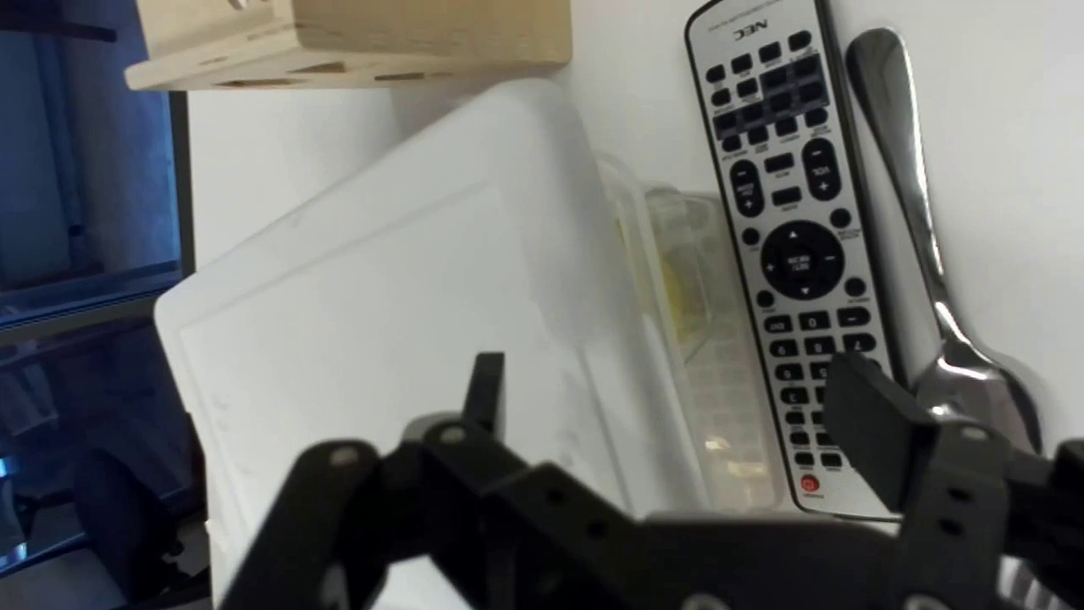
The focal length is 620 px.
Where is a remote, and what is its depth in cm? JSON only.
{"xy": [800, 257], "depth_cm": 23.6}
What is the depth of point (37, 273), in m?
2.759
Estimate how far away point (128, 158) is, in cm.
237.8
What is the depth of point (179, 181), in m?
2.162
